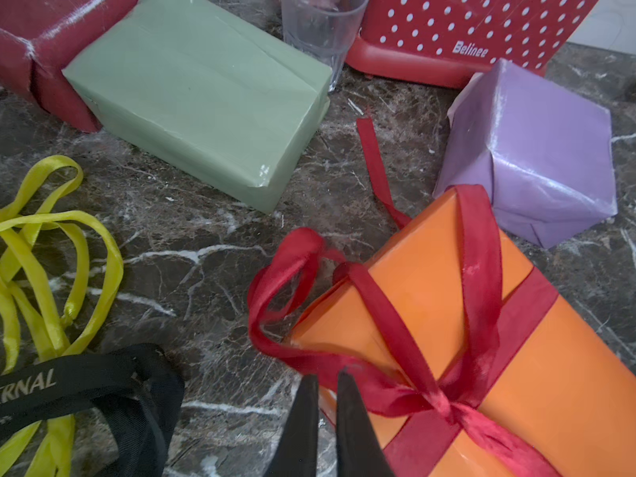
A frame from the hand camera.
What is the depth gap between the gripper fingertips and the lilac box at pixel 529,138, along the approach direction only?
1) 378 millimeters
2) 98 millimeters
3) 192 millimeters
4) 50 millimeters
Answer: 3) 192 millimeters
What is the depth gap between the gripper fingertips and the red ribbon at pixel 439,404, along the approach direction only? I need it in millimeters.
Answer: 9 millimeters
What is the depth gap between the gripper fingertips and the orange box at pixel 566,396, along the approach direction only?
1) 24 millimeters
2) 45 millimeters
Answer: 1) 24 millimeters
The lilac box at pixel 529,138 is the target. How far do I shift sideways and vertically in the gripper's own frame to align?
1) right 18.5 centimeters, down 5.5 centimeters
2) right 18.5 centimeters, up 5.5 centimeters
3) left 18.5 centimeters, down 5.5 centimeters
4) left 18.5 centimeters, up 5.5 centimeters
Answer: 2) right 18.5 centimeters, up 5.5 centimeters
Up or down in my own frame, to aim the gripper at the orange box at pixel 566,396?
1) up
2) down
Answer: 2) down
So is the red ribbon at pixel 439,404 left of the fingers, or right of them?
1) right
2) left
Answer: 1) right
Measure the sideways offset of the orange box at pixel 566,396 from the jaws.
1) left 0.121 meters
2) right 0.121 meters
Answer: 2) right 0.121 meters
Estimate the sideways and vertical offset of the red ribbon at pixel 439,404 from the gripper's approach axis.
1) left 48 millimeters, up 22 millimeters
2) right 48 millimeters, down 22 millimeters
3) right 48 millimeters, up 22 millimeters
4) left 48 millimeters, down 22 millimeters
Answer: 2) right 48 millimeters, down 22 millimeters
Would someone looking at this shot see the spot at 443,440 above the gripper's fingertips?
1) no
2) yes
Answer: 1) no
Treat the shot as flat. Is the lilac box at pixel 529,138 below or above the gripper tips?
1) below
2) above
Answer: 2) above
